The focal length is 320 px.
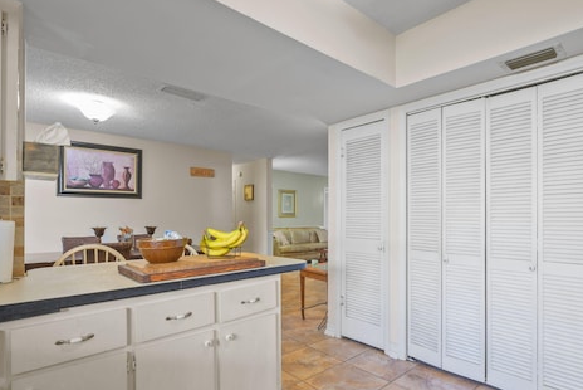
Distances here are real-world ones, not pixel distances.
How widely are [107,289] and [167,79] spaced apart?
1.47 meters

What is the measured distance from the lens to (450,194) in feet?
7.51

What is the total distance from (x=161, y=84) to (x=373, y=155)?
203 cm

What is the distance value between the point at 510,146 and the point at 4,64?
2.65m

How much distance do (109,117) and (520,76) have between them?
4.23 m

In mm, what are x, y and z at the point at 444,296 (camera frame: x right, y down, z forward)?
(1150, 761, 2292)

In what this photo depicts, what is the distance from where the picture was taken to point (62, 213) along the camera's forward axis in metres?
4.62

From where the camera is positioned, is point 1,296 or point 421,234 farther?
point 421,234

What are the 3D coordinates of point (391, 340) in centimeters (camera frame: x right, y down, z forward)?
(85, 123, 259)

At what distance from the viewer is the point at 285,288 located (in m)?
5.08

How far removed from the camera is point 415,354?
8.01ft

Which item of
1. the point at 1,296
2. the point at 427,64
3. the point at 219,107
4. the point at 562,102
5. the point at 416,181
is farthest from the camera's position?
the point at 219,107

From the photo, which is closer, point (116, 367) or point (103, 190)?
point (116, 367)

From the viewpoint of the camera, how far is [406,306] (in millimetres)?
2529

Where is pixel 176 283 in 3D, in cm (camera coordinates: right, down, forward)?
(-51, 41, 149)

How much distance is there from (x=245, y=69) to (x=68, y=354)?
1.69 meters

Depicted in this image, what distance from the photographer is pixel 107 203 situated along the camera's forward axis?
16.1 ft

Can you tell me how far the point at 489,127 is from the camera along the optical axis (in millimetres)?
2114

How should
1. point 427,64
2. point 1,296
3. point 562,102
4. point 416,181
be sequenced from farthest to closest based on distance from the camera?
point 416,181 → point 427,64 → point 562,102 → point 1,296

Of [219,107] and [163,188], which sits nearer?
[219,107]

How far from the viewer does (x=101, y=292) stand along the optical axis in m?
1.31

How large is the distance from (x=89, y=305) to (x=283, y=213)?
7.68 m

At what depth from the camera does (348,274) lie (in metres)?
2.97
